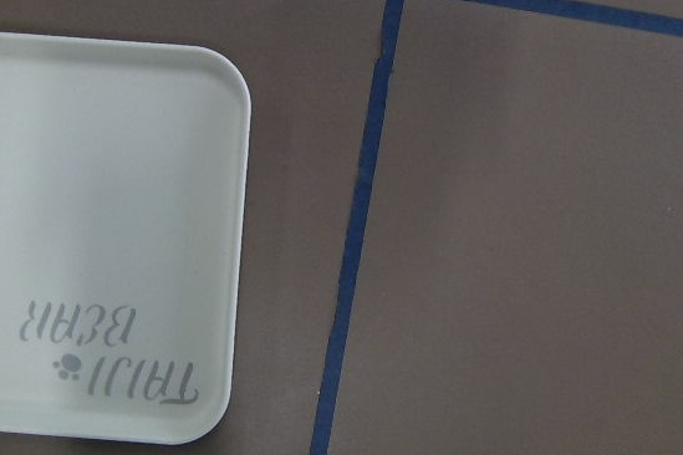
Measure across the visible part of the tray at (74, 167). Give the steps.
Actual size ~ 22.7 cm
Edge pixels: (50, 434), (78, 38)
Apparent size = sqrt((78 - 50)**2 + (434 - 38)**2) = 397 px
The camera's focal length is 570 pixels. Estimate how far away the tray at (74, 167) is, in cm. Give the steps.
Distance from the camera = focal length * actual size / apparent size = 570 * 22.7 / 397 = 32.6 cm
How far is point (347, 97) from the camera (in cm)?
33.0
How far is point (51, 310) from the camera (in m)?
0.332
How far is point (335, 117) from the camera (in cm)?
33.1
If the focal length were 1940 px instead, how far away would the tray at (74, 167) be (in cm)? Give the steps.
Distance from the camera = focal length * actual size / apparent size = 1940 * 22.7 / 397 = 110.9 cm
